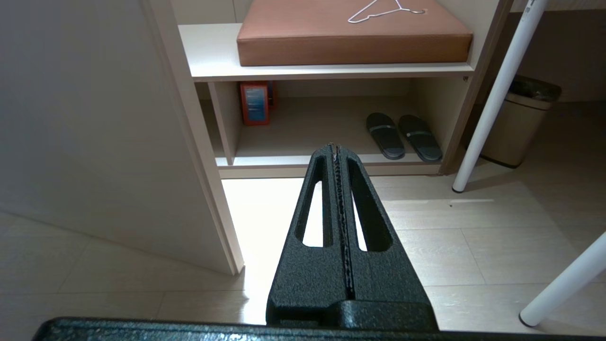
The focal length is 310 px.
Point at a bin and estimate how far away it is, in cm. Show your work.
Location: (531, 97)
Edge pixels: (502, 164), (539, 80)
Size in the image = √((539 − 502)² + (164 − 80)²) = 92 px
True size ≈ 31.3 cm
Depth = focal length × true size ÷ size in the image = 310 × 31.3 ÷ 92 = 105.5 cm
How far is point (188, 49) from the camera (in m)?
1.048
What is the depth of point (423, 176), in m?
1.119
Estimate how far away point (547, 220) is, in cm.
94.8
